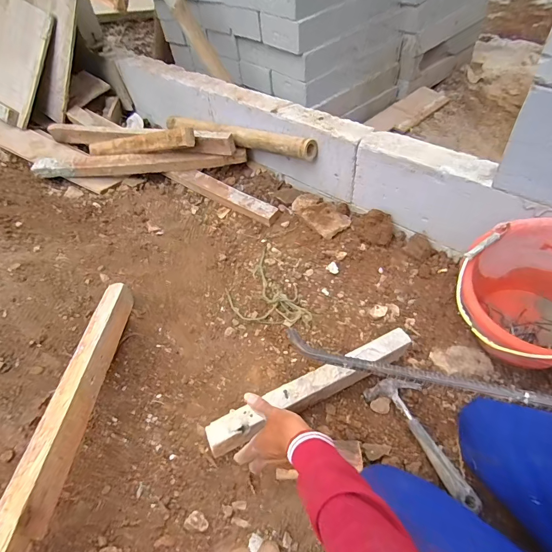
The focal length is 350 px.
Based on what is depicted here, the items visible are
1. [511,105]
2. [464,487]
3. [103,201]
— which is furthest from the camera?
[511,105]

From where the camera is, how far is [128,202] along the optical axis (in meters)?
1.197

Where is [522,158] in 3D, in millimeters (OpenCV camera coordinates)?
(469, -223, 674)

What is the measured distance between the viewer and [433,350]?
77.1cm

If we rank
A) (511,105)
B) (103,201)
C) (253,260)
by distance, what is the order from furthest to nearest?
(511,105) > (103,201) > (253,260)

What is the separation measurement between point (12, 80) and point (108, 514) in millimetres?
1802

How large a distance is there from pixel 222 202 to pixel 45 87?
108.3 cm

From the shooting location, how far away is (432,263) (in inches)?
36.29

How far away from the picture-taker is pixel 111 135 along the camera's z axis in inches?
53.44

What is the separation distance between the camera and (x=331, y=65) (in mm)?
1466

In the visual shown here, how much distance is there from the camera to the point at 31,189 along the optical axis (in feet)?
4.075

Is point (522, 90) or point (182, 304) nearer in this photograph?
point (182, 304)

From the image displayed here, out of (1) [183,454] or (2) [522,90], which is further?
(2) [522,90]

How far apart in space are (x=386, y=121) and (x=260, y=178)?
0.853 metres

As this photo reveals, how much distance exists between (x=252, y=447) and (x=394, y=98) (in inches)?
74.42

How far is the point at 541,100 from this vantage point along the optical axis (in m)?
0.605

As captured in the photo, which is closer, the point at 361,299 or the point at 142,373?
the point at 142,373

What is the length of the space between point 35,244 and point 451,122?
181.0 cm

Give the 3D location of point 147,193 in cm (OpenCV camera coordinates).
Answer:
(-44.8, -28.6, 123.7)

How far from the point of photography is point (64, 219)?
3.491ft

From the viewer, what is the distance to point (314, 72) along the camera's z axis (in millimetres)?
1416

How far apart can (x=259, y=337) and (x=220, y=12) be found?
149.5 centimetres

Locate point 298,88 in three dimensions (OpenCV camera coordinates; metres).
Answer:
(0.092, -0.771, 1.462)
